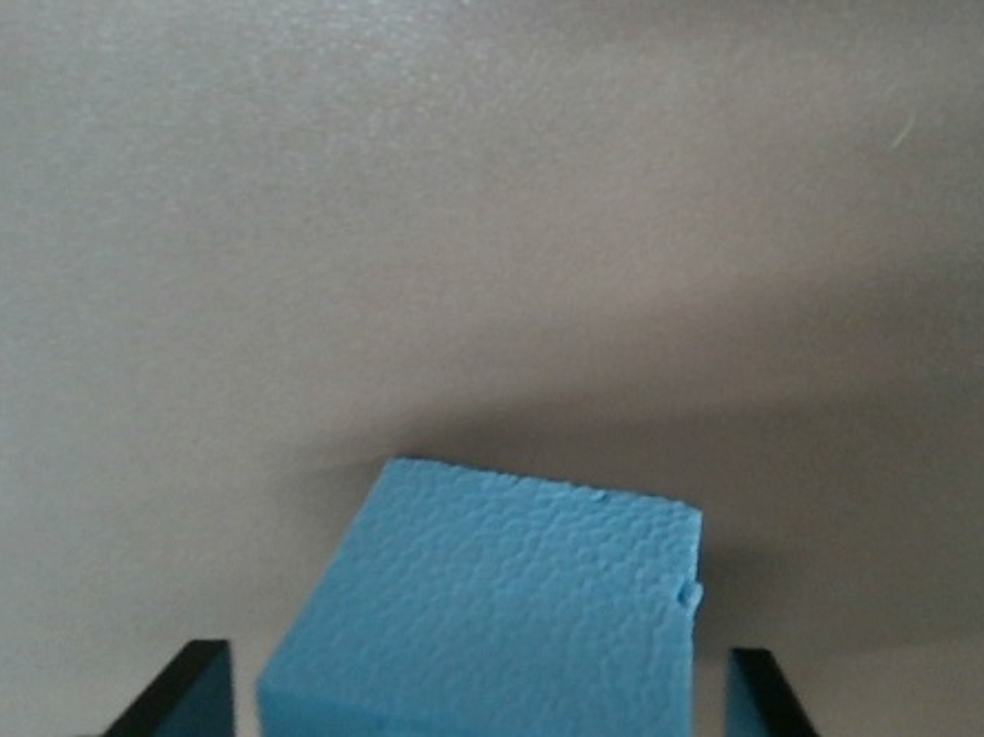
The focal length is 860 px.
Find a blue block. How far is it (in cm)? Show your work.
Position in the image: (475, 687)
Opposite edges: (263, 677), (689, 677)
Apparent size = 689 - 263 = 426 px
Actual size ≈ 5.7 cm
Distance from the camera = focal length * actual size / apparent size = 860 * 5.7 / 426 = 11.5 cm
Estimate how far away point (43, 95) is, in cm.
13.9
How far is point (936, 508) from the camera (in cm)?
14.1
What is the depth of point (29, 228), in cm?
15.0
